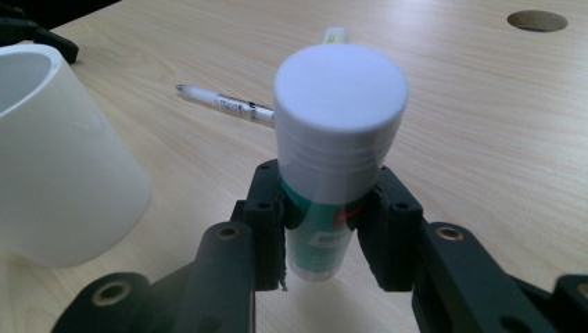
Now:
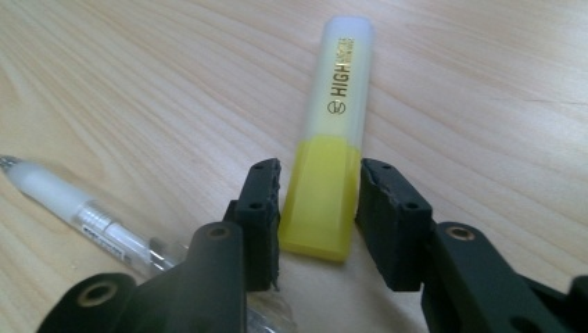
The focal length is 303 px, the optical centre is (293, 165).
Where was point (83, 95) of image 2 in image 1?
[204, 68]
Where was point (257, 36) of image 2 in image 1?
[289, 41]
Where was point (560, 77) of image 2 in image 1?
[441, 46]
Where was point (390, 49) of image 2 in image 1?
[357, 41]
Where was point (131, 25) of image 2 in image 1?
[223, 41]
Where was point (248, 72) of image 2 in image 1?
[285, 55]
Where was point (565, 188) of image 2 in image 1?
[431, 83]
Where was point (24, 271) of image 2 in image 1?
[193, 121]
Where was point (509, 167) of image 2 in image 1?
[408, 78]
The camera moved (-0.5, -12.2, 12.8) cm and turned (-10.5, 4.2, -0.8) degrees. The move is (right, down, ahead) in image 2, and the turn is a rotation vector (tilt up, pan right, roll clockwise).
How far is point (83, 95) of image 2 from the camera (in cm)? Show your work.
Match in image 1: (204, 68)
Lens distortion: small
Corrected for the turn = (204, 68) rotated by (10.5, -4.2, 0.8) degrees = (173, -3)
Disparity in y = -3 - 95 = -98 px
Pixels from centre = -3 - 165 = -168 px
Depth = (focal length · move down - pixels from centre · move ahead) / disparity = (303 · (-12.2) - (-168) · 12.8) / (-98) = (-3696.6 - (-2150.4)) / (-98) = -1546.2 / (-98) = 15.8 cm
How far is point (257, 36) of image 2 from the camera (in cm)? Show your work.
Match in image 1: (289, 41)
Lens distortion: small
Corrected for the turn = (289, 41) rotated by (10.5, -4.2, 0.8) degrees = (267, -31)
Disparity in y = -31 - 36 = -67 px
Pixels from centre = -31 - 165 = -196 px
Depth = (focal length · move down - pixels from centre · move ahead) / disparity = (303 · (-12.2) - (-196) · 12.8) / (-67) = (-3696.6 - (-2508.8)) / (-67) = -1187.8 / (-67) = 17.7 cm
